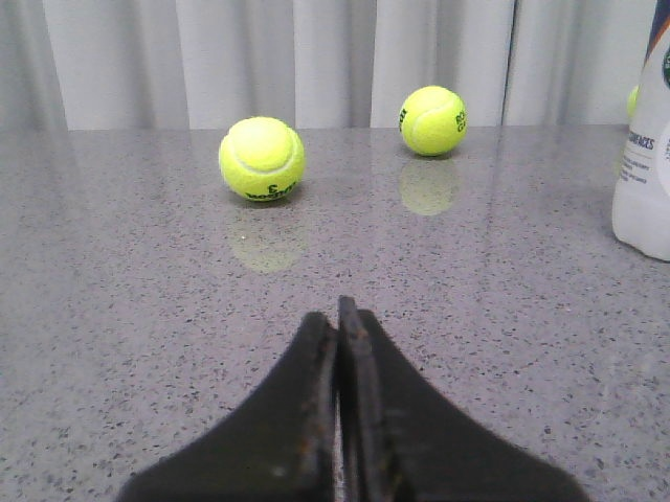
(1) the depth at the spot at x=250, y=443 (centimeters)? Roughly is fine.
Solution: Its depth is about 7 centimeters.
(2) The spot at x=335, y=417 — depth (centimeters)? Roughly is fine.
Solution: About 10 centimeters.
(3) Pick the nearer of the spot at x=629, y=28 and the spot at x=634, y=325.
Solution: Closer: the spot at x=634, y=325
(4) what depth is the spot at x=237, y=207 at
(in centimeters) Roughly is fine.
Solution: The depth is 42 centimeters.
(5) Depth reading at the spot at x=115, y=97 (centimeters)? Roughly is fine.
Solution: About 65 centimeters.
(6) What is the direct line distance between the spot at x=634, y=325 and the spot at x=115, y=97 (centimeters)? Roughly is fine.
Solution: ~62 centimeters
(7) Give the depth of the spot at x=410, y=289 relative to the camera. (in centimeters) Roughly is fine.
Solution: Somewhere near 30 centimeters.
(8) Using depth, how far is the spot at x=410, y=289 from the spot at x=237, y=207 (centimeters)? Roughly is fine.
Solution: That's roughly 18 centimeters.
